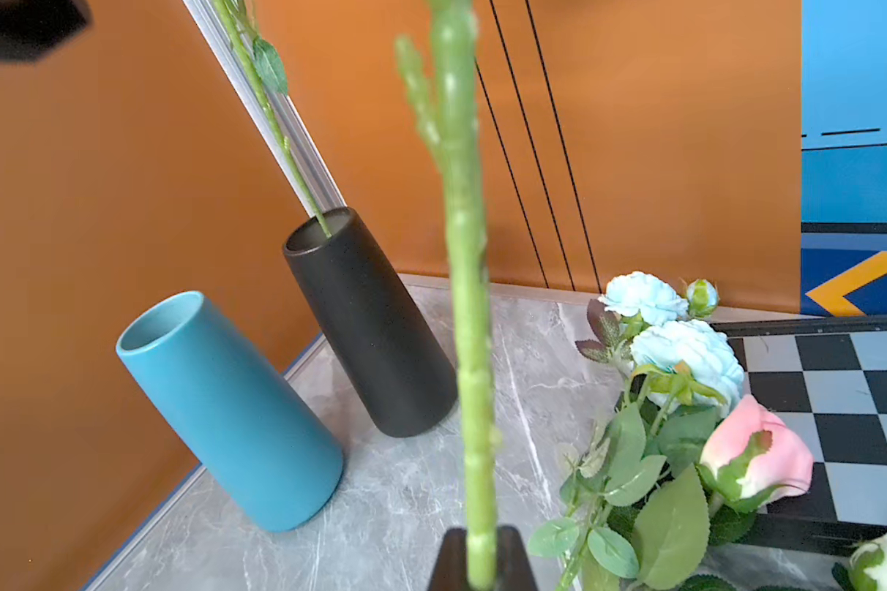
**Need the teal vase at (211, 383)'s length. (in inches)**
9

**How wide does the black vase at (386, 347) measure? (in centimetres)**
8

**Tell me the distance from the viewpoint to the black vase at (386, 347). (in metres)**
0.44

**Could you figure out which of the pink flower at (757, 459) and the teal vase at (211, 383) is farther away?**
teal vase

